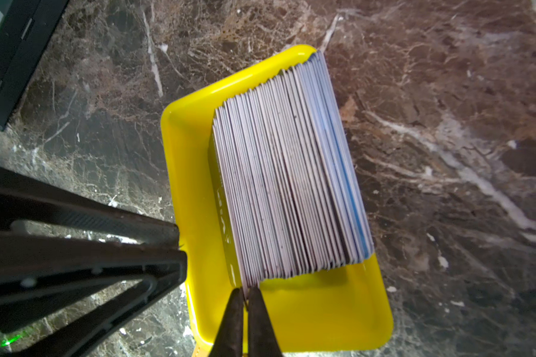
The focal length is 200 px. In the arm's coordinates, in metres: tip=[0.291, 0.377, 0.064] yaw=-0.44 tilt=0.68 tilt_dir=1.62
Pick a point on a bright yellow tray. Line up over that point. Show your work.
Bright yellow tray: pixel (329, 312)
Going straight down, the gripper lands at: (267, 270)
Gap right in the picture ≈ 0.039 m
Gap up in the picture ≈ -0.009 m
Picture right, in the arm's axes = (cos(yaw), sin(yaw)) = (cos(-0.44), sin(-0.44)) = (0.905, -0.426)
Picture up, in the arm's axes = (-sin(yaw), cos(yaw)) = (0.426, 0.905)
Move = gap right × picture right + gap up × picture up = 0.039 × (0.905, -0.426) + (-0.009) × (0.426, 0.905) = (0.031, -0.025) m
New position = tip + move = (0.291, 0.377) + (0.031, -0.025) = (0.322, 0.352) m
Distance to move = √(0.031² + (-0.025)²) = 0.040 m
Lined up to begin with (within 0.02 m)? 0.040 ≥ 0.02, so no
